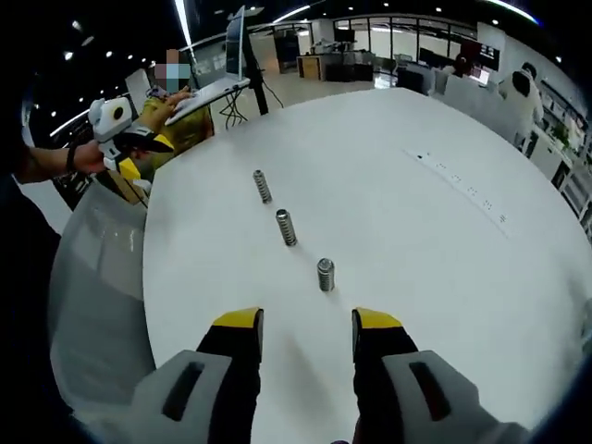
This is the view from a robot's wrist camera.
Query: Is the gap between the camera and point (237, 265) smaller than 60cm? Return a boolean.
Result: true
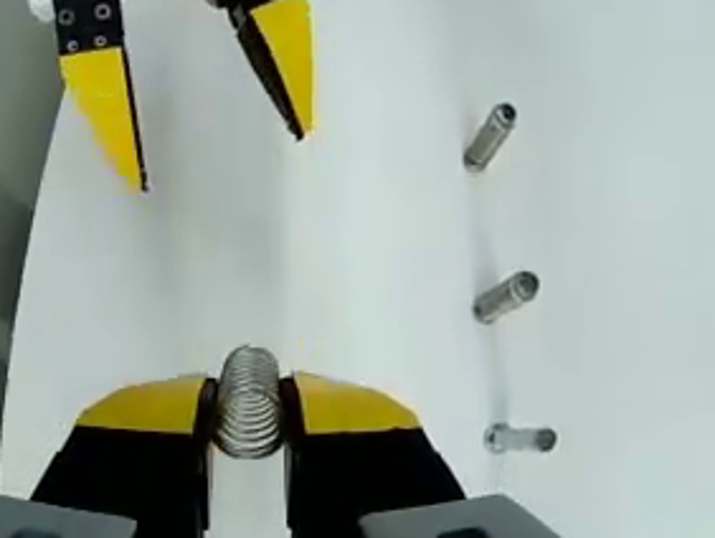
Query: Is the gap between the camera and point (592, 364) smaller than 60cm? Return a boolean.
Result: true
